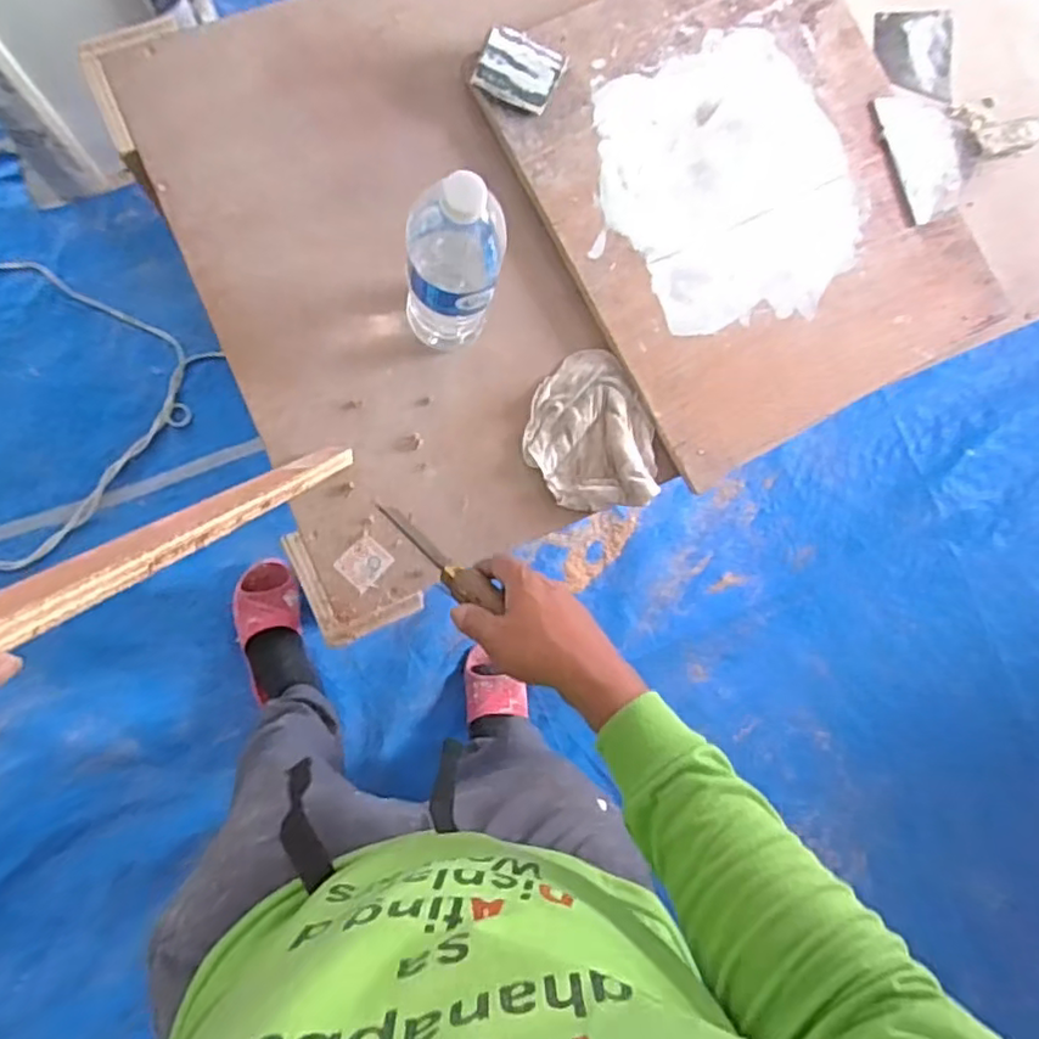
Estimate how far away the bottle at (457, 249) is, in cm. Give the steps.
Opposite edges: (457, 170), (456, 346)
Physical span: about 14.9 cm
Span in the image = sqrt((457 - 456)^2 + (346 - 170)^2) = 176 px
Focal length: about 750 px
Depth = focal length * physical span / span in the image = 750 * 14.9 / 176 = 63.5 cm
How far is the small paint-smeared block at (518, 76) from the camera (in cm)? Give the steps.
Opposite edges: (480, 51), (554, 90)
Physical span: about 8.5 cm
Span in the image = sqrt((554 - 480)^2 + (90 - 51)^2) = 84 px
Depth = focal length * physical span / span in the image = 750 * 8.5 / 84 = 75.9 cm
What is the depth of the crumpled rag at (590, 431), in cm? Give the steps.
Opposite edges: (590, 349), (590, 513)
Physical span: about 16.5 cm
Span in the image = 513 - 349 = 164 px
Depth = focal length * physical span / span in the image = 750 * 16.5 / 164 = 75.5 cm
